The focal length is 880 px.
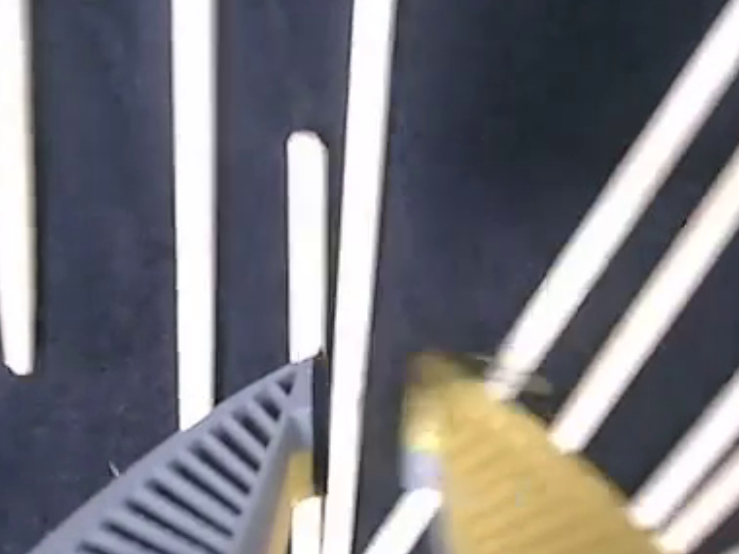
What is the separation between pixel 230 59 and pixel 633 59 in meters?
0.066

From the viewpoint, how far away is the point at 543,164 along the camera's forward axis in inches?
5.96

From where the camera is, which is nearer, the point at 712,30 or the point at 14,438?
the point at 712,30

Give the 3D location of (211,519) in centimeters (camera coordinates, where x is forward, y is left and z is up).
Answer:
(9.8, 1.7, -2.7)

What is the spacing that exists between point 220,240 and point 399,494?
66mm

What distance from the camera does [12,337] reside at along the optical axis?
0.167m

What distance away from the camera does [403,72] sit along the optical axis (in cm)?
14.5

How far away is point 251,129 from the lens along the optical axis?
0.147 meters

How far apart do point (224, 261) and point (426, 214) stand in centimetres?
3.7

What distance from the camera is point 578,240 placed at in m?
0.156

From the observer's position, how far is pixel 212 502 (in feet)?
0.328

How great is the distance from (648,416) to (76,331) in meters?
0.110

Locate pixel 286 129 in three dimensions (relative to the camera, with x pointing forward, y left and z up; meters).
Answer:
(0.148, 0.014, 0.025)

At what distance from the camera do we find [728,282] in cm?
16.0

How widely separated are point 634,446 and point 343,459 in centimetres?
5.7

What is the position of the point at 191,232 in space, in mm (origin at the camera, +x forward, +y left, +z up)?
(156, 31, 8)

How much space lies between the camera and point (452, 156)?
0.151 m

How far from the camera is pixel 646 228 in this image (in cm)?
15.6
